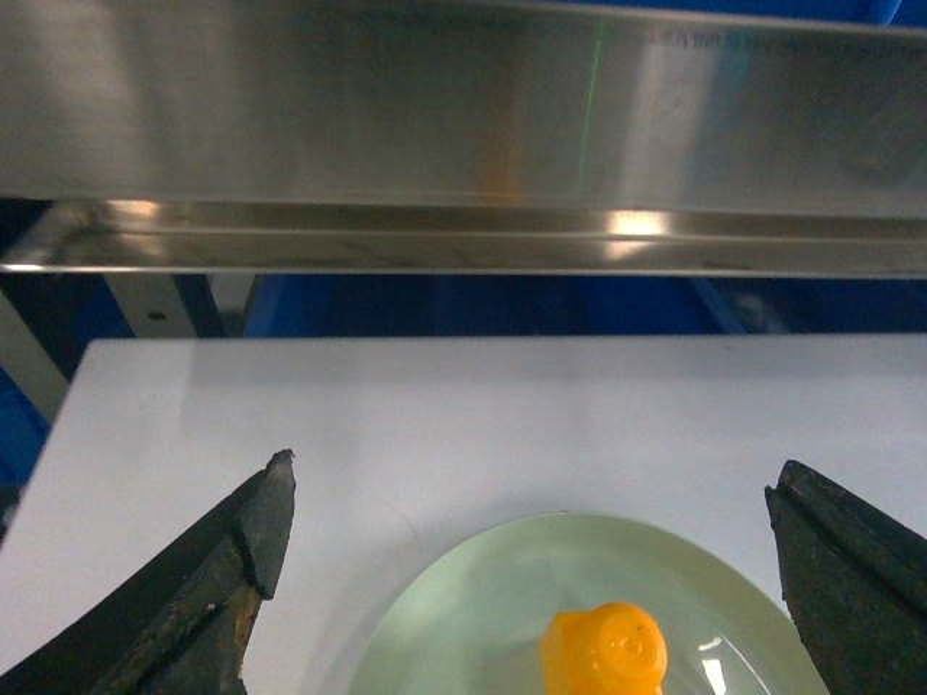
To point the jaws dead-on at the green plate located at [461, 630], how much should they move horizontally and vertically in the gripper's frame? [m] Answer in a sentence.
Translate 0.013 m left and 0.123 m down.
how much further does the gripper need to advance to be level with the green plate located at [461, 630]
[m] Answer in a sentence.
That'd be 0.058 m.
